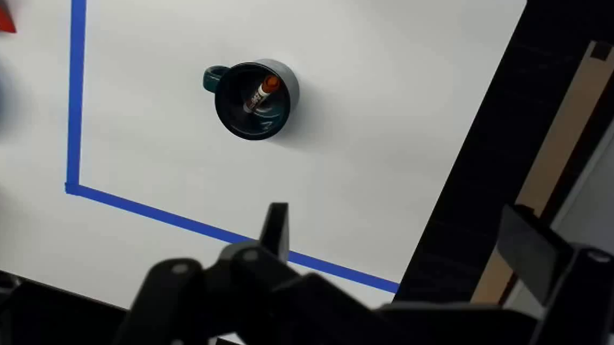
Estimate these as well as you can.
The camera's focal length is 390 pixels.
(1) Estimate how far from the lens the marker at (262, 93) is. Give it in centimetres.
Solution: 52.5 centimetres
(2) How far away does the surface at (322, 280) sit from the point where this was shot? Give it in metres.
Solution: 0.096 metres
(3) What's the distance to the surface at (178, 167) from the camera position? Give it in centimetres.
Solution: 68.8 centimetres
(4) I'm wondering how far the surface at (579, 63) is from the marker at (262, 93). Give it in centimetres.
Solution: 113.9 centimetres
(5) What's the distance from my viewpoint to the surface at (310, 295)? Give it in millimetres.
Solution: 90 millimetres
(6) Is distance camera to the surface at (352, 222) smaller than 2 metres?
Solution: yes
